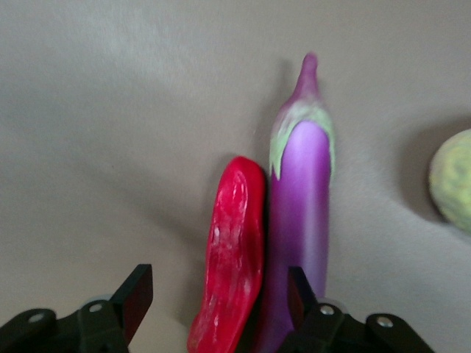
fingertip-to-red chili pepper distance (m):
0.023
